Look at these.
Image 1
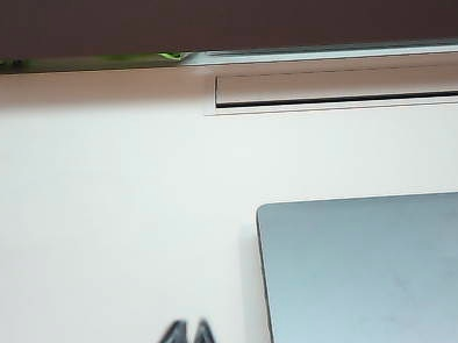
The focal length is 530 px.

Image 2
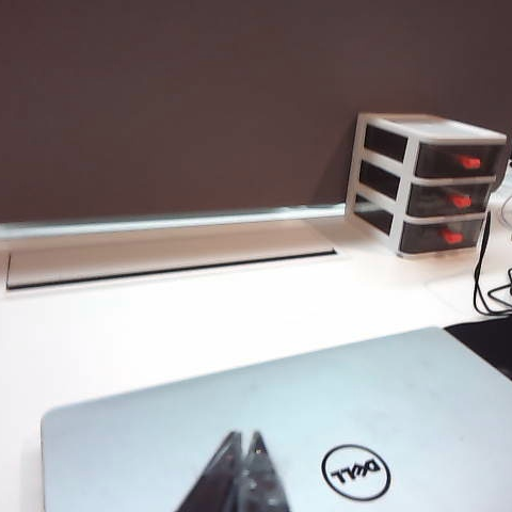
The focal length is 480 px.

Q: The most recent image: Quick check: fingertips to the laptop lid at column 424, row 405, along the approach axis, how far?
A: 182 mm
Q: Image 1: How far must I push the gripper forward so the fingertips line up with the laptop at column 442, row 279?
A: 159 mm
